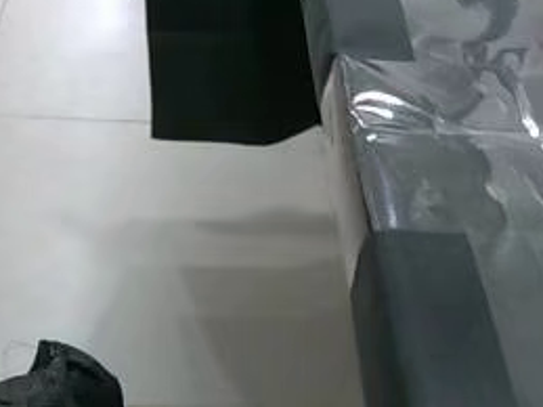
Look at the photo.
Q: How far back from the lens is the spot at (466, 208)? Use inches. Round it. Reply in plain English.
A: The range from the camera to the spot at (466, 208) is 6 in.
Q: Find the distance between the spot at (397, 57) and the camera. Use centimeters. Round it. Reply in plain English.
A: The spot at (397, 57) appears at a camera distance of 20 cm.
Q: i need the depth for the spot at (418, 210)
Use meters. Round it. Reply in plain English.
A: The spot at (418, 210) sits 0.16 m from the camera.
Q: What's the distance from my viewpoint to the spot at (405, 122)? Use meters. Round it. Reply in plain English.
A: The estimated depth of the spot at (405, 122) from the camera is 0.18 m.
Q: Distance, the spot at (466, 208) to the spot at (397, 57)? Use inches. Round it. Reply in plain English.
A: The Euclidean distance from the spot at (466, 208) to the spot at (397, 57) measures 2 in.
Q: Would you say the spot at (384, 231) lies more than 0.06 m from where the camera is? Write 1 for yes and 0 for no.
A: 1
